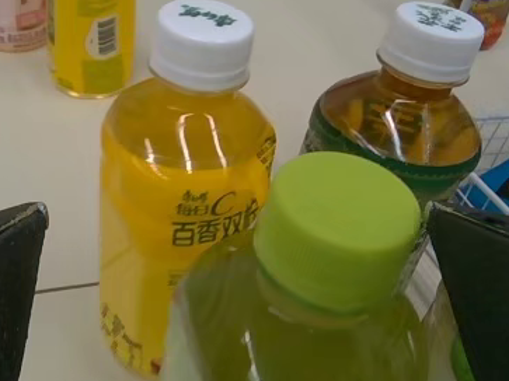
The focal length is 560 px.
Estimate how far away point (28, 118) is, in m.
0.385
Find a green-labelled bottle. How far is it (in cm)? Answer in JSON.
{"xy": [293, 380], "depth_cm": 10.7}
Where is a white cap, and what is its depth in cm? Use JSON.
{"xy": [431, 44], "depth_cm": 17.6}
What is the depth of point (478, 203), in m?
0.293
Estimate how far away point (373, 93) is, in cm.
20.1
